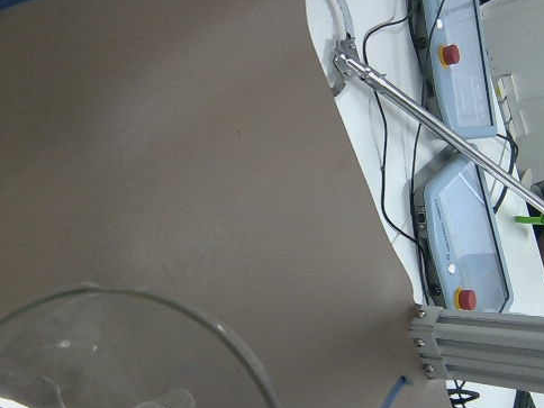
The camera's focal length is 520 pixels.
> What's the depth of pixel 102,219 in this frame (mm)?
262
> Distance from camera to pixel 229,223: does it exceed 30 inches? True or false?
false
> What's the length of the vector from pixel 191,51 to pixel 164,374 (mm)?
185
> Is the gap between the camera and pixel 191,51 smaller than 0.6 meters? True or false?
true
